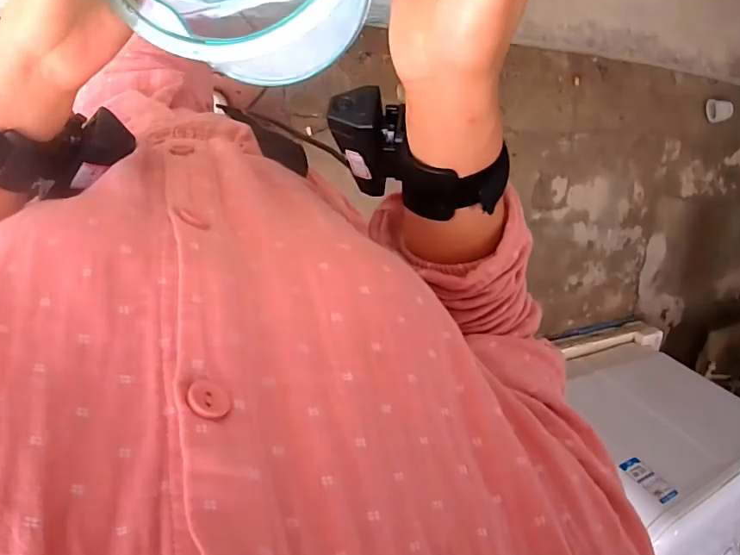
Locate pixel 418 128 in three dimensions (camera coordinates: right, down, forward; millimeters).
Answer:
(26, -76, 266)

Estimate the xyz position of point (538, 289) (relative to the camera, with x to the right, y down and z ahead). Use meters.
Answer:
(0.563, 0.059, 1.713)

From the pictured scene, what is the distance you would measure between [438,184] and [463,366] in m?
0.099

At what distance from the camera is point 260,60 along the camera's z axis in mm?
214

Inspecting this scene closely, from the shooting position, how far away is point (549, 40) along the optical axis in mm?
1276

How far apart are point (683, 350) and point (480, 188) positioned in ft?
7.688

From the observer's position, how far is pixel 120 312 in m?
0.179

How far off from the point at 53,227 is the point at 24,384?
0.072 meters

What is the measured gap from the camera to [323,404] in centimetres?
18.9

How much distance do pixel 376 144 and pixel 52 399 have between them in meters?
0.216

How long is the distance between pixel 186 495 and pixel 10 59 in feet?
0.675

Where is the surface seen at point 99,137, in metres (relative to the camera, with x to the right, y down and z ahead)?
(-0.148, -0.073, 0.256)

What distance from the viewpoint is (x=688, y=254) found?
2006 mm

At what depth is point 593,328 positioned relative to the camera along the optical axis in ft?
6.018

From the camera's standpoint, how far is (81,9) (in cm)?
19.9

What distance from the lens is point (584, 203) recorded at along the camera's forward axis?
64.36 inches

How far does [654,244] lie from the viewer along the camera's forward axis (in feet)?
6.141
